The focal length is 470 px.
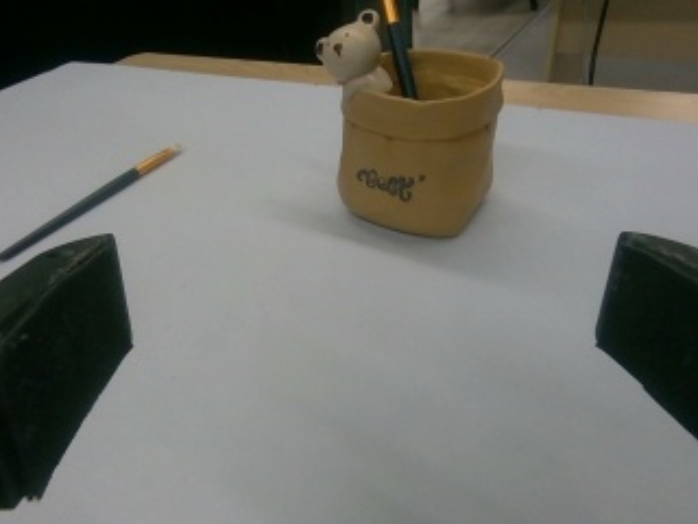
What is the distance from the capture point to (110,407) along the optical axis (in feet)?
0.639

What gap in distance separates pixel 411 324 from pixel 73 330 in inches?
6.17

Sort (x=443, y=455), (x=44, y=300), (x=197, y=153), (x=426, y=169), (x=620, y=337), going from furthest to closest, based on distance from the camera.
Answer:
(x=197, y=153) → (x=426, y=169) → (x=443, y=455) → (x=620, y=337) → (x=44, y=300)

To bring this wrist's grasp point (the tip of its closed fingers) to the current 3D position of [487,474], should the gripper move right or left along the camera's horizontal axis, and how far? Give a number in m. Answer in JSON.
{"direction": "right", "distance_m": 0.041}

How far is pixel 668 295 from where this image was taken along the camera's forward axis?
0.246 ft

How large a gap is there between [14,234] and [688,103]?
0.509 metres

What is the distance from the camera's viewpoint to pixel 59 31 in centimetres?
105.8

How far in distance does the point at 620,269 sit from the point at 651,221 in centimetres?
19.5

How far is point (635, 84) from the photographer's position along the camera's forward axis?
6.360 feet

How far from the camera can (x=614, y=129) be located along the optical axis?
323 mm

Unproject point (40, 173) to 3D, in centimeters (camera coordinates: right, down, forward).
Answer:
(-25.4, -7.3, 37.7)

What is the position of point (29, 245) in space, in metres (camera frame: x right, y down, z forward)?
(-0.206, -0.010, 0.294)

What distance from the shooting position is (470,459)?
0.160 m

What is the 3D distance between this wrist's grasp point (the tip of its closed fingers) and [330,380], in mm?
90

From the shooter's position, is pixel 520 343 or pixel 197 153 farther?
pixel 197 153

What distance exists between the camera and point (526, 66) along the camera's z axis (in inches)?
87.97

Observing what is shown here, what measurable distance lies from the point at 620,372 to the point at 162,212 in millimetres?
268

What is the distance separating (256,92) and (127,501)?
1.259 feet

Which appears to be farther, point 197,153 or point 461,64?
point 197,153

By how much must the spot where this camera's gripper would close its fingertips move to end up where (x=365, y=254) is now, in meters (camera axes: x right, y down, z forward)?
(0.004, -0.012, 0.139)

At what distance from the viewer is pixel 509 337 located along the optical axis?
198 mm

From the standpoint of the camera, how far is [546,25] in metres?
2.678

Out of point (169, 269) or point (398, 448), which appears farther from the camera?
point (169, 269)

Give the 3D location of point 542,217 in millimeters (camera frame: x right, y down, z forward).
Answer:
(103, -24, 258)

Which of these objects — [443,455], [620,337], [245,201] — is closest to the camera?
[620,337]

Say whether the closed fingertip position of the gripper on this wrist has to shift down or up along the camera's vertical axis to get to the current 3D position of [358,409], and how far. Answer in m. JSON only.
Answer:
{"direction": "down", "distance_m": 0.048}

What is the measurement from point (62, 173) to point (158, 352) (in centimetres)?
24.1
